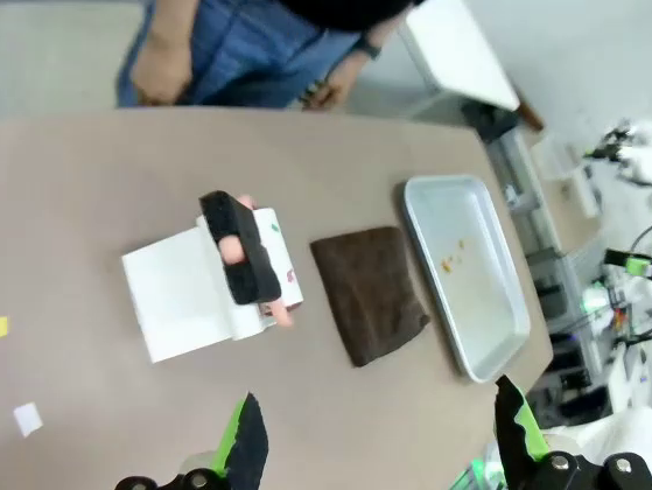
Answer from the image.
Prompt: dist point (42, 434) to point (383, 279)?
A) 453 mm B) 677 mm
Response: A

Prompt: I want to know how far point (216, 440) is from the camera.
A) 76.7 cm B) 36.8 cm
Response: B

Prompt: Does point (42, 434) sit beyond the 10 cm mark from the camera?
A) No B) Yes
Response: B

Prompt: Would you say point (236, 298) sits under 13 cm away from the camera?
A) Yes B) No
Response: B

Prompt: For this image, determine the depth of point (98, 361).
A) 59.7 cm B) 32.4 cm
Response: B

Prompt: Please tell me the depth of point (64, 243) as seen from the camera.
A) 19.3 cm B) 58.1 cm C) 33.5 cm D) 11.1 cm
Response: C

